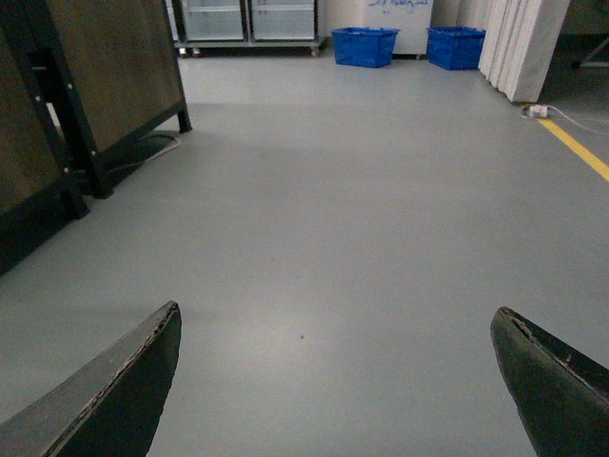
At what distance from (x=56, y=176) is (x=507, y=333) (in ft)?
4.172

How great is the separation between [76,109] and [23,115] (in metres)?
0.201

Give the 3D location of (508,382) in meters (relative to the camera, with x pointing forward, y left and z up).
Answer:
(0.091, -0.049, -0.036)

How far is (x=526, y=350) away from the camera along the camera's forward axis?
0.277 feet

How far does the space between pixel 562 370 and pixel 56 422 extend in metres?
0.093

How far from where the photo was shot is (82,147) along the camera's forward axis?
1208 millimetres

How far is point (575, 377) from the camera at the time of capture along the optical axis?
0.237 feet

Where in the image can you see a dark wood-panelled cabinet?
(115, 67)

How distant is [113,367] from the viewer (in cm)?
7.2

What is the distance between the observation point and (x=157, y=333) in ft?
0.275

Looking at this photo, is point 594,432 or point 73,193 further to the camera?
point 73,193

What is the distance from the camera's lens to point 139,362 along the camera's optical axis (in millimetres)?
77

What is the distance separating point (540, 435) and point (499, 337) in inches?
0.88

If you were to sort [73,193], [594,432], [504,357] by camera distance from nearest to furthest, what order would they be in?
[594,432] → [504,357] → [73,193]

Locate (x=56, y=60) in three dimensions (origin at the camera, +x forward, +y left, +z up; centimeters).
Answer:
(107.4, 71.0, 49.4)

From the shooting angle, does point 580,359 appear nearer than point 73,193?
Yes

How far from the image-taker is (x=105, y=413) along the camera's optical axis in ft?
0.221

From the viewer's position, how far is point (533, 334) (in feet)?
0.277
